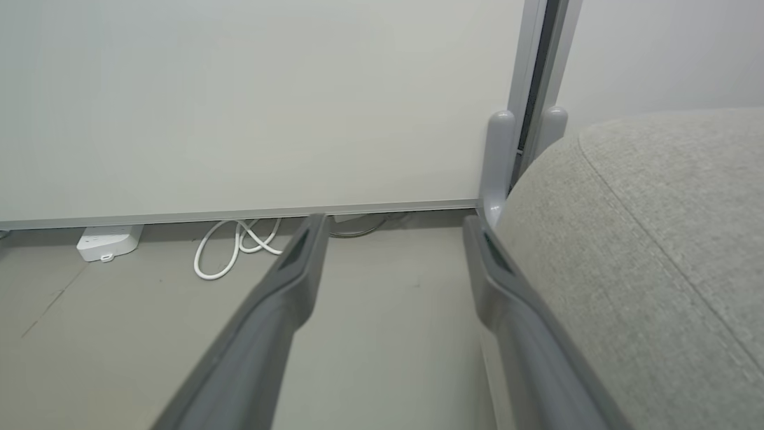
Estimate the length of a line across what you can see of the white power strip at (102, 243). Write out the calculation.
Physical size ≈ 10.5 cm
Edge pixels: (77, 244), (138, 242)
Apparent size = √((138 − 77)² + (244 − 242)²) = 61 px
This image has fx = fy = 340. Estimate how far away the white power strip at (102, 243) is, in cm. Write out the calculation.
Distance = focal length × physical size / apparent size = 340 × 10.5 / 61 = 58.5 cm
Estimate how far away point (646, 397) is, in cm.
12.8
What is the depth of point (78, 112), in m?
0.47
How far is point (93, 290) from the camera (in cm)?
55.9
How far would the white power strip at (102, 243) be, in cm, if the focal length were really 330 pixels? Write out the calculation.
Distance = focal length × physical size / apparent size = 330 × 10.5 / 61 = 56.8 cm
